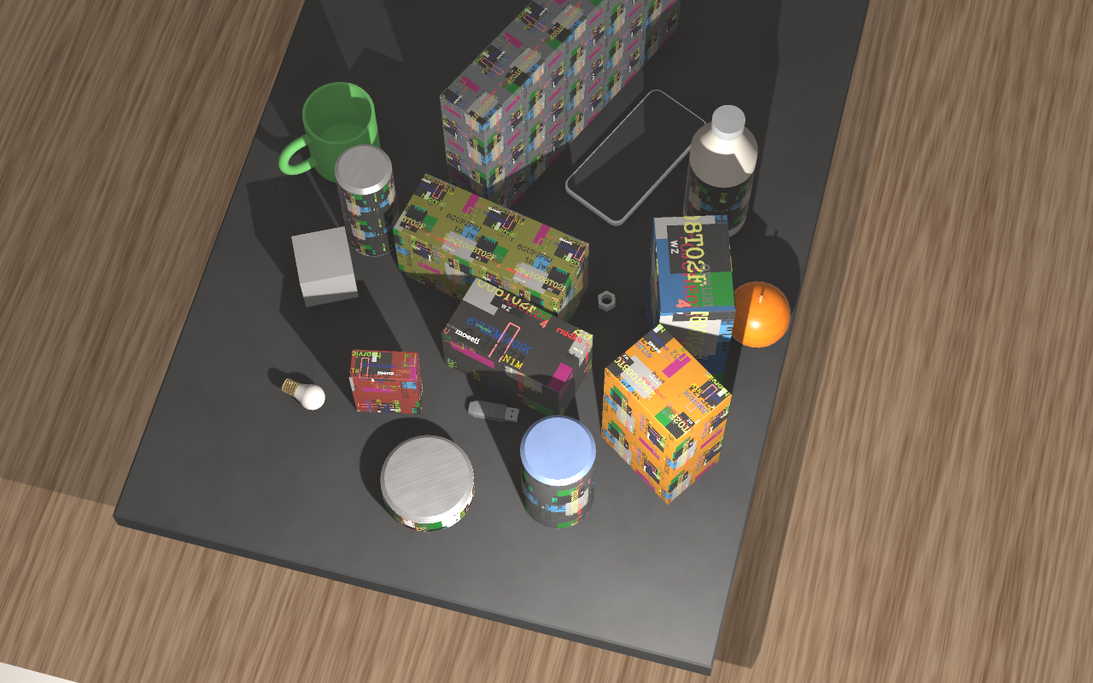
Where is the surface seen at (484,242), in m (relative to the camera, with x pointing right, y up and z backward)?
(-0.057, 0.092, -1.856)

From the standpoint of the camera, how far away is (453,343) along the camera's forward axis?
6.071 ft

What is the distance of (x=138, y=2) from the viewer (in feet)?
9.841

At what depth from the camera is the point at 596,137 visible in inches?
79.14

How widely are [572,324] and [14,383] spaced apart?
46.23 inches

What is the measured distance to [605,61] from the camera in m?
1.944

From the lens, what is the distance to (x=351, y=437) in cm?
187.9

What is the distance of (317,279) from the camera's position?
1.889 m

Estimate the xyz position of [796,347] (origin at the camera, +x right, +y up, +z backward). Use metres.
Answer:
(0.344, -0.008, -2.762)

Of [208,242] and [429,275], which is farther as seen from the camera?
[208,242]

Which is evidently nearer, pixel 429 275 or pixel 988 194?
pixel 429 275

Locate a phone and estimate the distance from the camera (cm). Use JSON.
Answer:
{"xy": [634, 158], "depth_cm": 199.1}

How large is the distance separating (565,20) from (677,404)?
0.377 meters

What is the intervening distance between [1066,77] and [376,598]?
126.1cm

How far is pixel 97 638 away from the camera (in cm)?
259.7

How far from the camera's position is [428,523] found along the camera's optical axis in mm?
1814

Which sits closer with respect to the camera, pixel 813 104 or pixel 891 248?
pixel 813 104

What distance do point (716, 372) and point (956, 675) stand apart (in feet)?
2.950
